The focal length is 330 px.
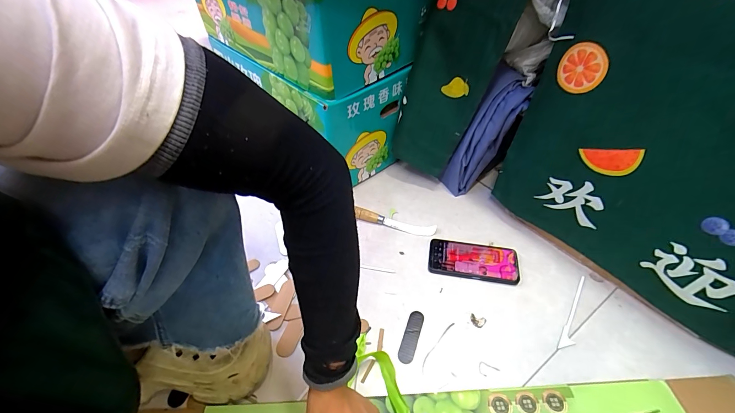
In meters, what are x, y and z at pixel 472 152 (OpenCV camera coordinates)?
(0.222, -0.115, 0.692)

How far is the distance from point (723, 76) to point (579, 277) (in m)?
0.363

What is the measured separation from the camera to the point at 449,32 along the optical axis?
0.608m

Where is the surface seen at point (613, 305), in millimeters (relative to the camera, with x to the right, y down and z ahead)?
(427, 173, 568)

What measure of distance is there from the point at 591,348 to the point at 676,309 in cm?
14.5

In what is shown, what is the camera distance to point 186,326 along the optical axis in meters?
0.381

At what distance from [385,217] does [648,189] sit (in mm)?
435

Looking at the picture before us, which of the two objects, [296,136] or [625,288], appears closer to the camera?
[296,136]

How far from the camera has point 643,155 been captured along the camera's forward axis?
1.505 feet

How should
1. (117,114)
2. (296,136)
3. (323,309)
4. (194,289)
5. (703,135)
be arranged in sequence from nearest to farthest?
(117,114), (296,136), (323,309), (194,289), (703,135)

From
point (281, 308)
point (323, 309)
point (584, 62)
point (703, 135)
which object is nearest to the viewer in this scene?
point (323, 309)

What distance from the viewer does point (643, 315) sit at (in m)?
0.556

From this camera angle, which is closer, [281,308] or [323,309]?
[323,309]

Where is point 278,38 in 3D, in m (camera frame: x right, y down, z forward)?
(-0.166, -0.313, 0.609)

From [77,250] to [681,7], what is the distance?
2.016 ft

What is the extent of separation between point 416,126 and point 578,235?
0.377m

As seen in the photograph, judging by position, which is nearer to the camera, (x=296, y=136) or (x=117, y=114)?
(x=117, y=114)

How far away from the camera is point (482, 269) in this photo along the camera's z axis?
0.611 metres

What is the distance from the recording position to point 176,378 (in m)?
0.435

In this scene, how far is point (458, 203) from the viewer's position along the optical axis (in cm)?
74.6

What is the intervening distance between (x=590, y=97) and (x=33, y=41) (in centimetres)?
58.6

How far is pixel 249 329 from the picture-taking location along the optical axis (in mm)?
411

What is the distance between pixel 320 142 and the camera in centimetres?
27.1
